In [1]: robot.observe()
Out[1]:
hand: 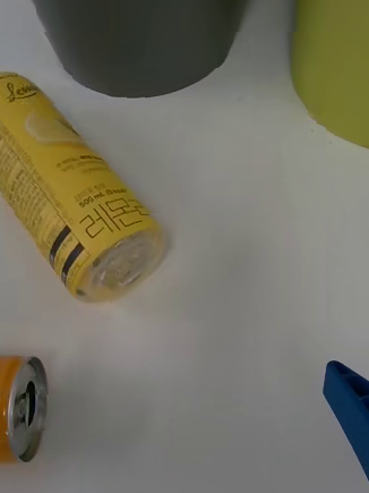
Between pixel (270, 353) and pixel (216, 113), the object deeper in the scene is pixel (216, 113).
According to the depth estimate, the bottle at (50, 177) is 240 mm from the camera.
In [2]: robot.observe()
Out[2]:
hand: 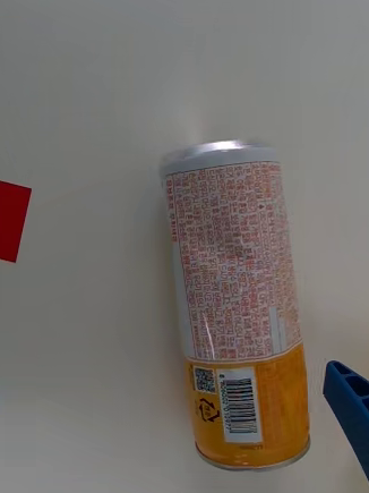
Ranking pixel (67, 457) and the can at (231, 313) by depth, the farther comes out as pixel (67, 457).
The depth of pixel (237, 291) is 175 mm.
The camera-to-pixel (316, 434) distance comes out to 240 mm.
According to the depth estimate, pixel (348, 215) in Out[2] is 241 mm from the camera.
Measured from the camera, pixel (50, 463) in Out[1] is 232 mm away.
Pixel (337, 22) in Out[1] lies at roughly 266 mm from the camera.
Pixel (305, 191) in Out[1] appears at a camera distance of 308 mm.
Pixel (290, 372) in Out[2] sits 183 mm from the camera.
